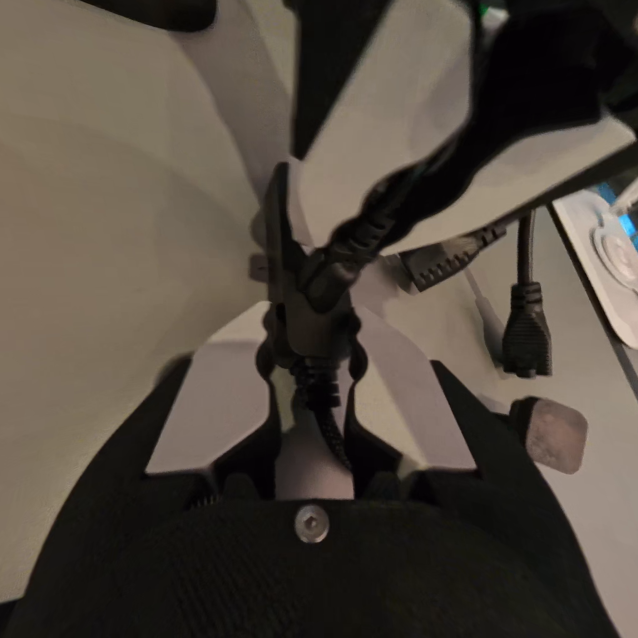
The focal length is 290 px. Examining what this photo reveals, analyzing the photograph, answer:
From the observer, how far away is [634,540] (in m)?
0.207

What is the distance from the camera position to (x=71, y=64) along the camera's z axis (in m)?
0.167

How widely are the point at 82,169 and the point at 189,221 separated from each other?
0.055 metres

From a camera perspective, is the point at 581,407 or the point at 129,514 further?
the point at 581,407

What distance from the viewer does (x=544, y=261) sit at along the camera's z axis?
0.997ft

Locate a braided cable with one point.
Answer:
[329,425]

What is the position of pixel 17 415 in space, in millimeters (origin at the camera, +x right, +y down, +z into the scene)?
(-111, 36, 104)

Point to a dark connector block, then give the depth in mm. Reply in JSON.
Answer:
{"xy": [300, 321], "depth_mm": 133}

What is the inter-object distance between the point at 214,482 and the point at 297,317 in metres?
0.080

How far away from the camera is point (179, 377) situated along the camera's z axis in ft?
0.284

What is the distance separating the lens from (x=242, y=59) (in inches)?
8.99

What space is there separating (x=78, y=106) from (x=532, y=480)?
0.830 feet

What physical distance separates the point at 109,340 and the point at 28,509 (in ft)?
0.207

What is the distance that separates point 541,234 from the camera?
1.059ft

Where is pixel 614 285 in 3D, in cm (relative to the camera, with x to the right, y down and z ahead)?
(34.5, -3.8, 34.1)

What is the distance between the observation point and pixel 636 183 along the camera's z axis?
0.349 m

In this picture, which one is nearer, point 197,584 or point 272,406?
point 197,584

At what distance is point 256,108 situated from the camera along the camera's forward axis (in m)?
0.215

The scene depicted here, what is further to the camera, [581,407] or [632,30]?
[581,407]
